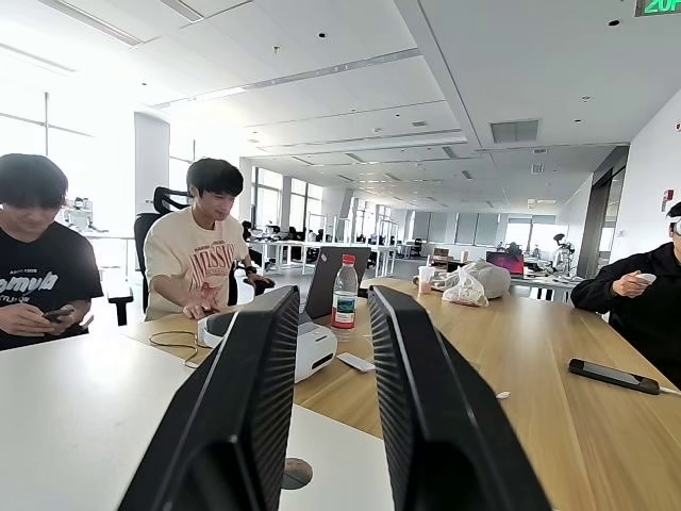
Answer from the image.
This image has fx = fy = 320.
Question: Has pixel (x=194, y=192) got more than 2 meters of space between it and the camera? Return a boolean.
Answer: false

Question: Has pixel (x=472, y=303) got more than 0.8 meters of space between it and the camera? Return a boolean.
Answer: true

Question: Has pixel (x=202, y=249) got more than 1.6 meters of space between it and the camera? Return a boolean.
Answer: false

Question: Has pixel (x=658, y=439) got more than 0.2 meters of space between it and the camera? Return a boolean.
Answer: true

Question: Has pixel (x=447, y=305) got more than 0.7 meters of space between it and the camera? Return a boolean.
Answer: true

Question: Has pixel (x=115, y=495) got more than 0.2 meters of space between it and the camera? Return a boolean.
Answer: true

